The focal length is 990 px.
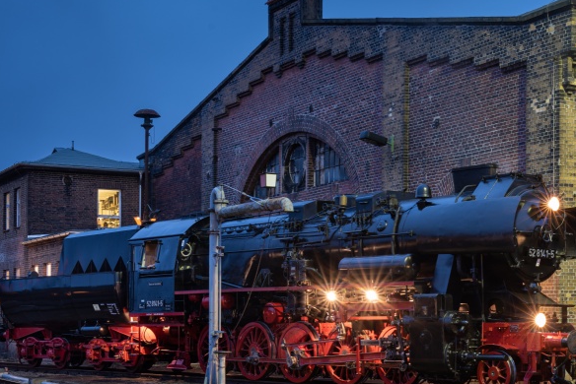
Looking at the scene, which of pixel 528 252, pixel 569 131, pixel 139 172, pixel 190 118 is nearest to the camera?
pixel 528 252

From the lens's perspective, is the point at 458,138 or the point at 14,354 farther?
the point at 14,354

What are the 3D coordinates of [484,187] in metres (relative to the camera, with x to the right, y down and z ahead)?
(2.94, -0.07, 14.77)

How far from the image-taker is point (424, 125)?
20.7 metres

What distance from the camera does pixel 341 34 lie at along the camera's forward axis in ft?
77.2

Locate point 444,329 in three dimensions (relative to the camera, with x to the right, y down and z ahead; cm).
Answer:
(216, 190, 1365)

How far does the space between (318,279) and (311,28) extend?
377 inches

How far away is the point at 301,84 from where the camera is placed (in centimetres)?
2512

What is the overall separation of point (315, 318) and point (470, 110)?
5515mm

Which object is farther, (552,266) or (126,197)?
(126,197)

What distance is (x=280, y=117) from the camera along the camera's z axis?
25.9 meters

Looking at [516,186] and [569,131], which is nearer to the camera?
[516,186]

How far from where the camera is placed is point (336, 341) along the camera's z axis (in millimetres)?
16380

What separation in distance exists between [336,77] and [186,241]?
6057 mm

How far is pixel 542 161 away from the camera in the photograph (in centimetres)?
1744

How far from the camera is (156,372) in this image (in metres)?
21.9

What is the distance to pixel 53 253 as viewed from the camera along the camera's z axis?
3355 centimetres

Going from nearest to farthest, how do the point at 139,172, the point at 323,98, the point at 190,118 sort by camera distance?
1. the point at 323,98
2. the point at 190,118
3. the point at 139,172

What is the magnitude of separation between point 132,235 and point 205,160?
7275mm

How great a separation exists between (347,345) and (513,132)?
5317 millimetres

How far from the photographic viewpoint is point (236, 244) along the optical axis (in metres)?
19.4

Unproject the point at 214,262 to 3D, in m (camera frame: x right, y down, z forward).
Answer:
(-1.31, 1.26, 17.67)

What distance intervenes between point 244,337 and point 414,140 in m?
5.72
